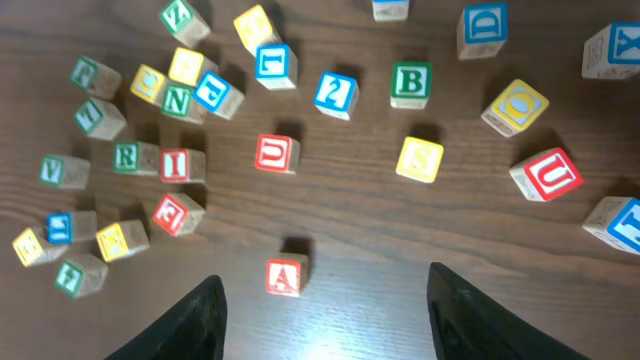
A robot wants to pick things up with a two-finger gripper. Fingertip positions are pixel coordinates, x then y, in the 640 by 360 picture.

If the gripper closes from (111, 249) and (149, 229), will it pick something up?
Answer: Yes

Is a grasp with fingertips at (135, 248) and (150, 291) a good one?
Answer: No

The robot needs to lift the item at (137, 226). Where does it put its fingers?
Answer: [[120, 205], [142, 273]]

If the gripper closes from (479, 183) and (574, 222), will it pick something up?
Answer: No

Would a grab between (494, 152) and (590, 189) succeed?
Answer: Yes

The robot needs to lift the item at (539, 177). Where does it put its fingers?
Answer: [[500, 192], [575, 155]]

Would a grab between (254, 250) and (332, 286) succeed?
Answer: Yes

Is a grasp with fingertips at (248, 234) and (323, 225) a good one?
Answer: No

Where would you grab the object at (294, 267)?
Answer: [[265, 268], [318, 273]]

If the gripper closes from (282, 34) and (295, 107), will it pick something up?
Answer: No

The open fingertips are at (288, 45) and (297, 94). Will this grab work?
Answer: Yes

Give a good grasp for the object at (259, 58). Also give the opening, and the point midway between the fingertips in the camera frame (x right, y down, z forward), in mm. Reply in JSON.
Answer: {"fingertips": [[257, 105], [306, 39]], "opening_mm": 77, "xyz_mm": [-33, -100, 308]}

